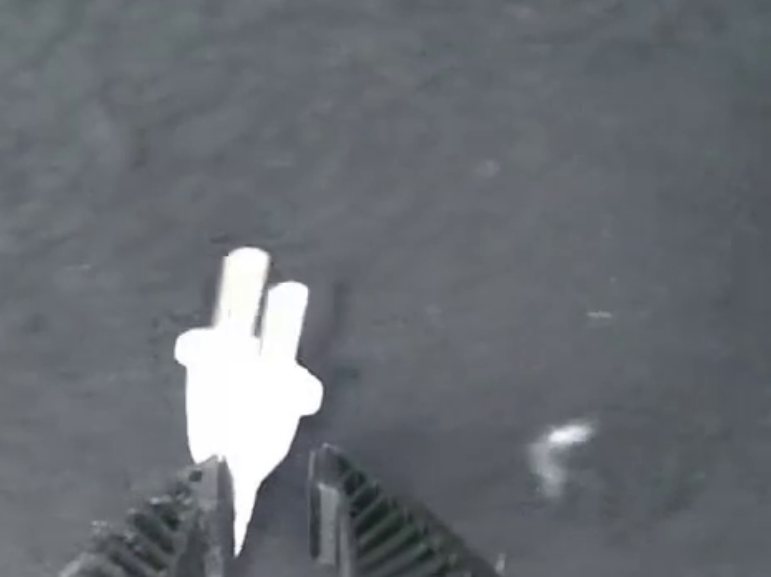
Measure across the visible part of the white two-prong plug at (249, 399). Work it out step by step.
Physical span ≈ 2.3 cm
Edge pixels: (185, 409), (321, 389)
Apparent span = sqrt((321 - 185)^2 + (409 - 389)^2) = 137 px
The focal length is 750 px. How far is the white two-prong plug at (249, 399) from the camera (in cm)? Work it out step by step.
Distance = focal length * physical span / apparent span = 750 * 2.3 / 137 = 12.6 cm
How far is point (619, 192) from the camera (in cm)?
11.7
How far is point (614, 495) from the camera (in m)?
0.140
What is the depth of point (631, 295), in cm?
12.4
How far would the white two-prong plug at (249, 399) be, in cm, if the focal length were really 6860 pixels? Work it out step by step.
Distance = focal length * physical span / apparent span = 6860 * 2.3 / 137 = 115.2 cm
